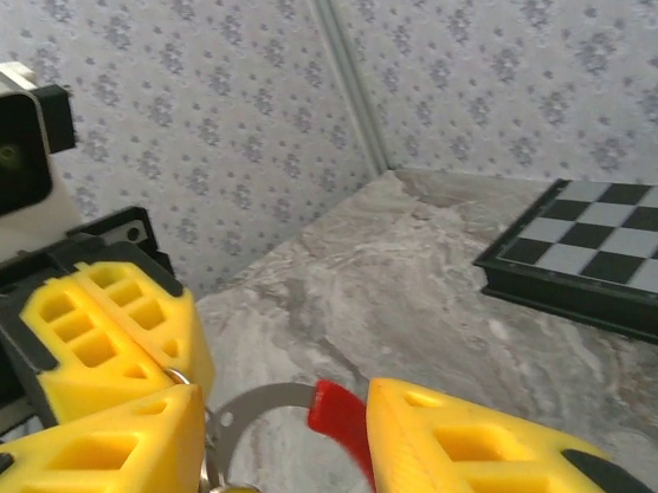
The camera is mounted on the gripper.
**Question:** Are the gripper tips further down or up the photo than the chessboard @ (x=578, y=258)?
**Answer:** Down.

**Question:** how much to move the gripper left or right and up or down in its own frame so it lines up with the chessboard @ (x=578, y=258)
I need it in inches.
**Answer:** Right 11.1 inches / down 5.5 inches.

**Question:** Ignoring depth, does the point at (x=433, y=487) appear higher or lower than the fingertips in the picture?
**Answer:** Lower.

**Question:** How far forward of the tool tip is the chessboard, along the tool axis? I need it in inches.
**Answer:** 12.3 inches.

